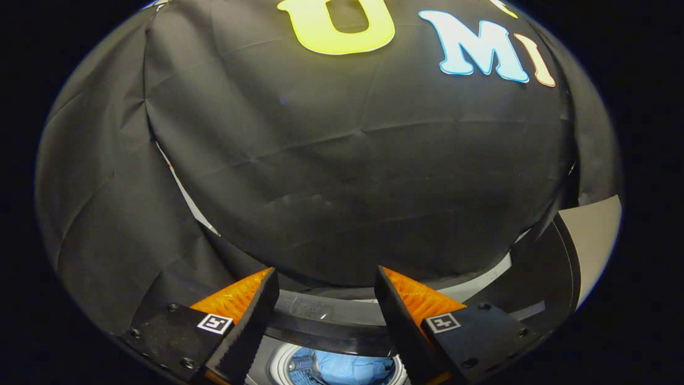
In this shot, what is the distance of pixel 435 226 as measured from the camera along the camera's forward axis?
737mm

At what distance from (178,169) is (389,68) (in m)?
0.70

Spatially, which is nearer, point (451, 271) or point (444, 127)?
point (444, 127)

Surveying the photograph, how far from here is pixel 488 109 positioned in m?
0.47

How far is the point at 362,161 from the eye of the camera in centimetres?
60.5

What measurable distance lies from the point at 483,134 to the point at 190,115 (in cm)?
89.9

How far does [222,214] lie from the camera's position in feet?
1.98

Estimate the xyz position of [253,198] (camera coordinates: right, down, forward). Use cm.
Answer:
(-28.6, 2.3, 61.0)

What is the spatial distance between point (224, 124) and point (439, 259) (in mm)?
1065

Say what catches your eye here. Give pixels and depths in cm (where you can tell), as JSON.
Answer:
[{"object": "light blue garment", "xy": [350, 370]}, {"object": "black cloth wall", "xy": [332, 163], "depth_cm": 60.5}, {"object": "washing machine", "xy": [326, 324]}]

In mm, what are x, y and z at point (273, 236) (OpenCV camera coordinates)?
(-251, 187, 703)

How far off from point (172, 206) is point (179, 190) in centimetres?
6.3

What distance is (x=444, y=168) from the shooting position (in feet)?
1.98

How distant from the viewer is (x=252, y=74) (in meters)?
0.42

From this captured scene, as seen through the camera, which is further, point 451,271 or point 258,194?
point 451,271

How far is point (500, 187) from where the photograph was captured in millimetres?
609

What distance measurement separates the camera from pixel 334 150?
0.58m

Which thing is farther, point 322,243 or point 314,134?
point 322,243
